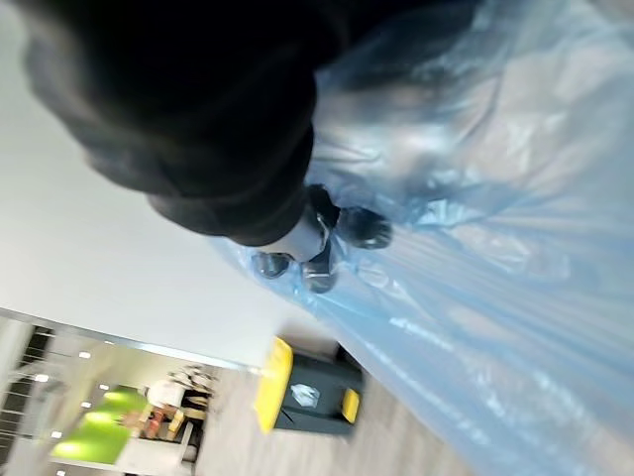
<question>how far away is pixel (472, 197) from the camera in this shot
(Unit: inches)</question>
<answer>Around 5.8 inches.</answer>
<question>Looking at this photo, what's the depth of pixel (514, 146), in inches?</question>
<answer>Roughly 5.2 inches from the viewpoint.</answer>
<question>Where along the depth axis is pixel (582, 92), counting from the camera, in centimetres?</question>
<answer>About 11.3 centimetres from the camera.</answer>
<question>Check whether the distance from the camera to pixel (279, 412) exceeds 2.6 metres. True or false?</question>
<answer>False</answer>
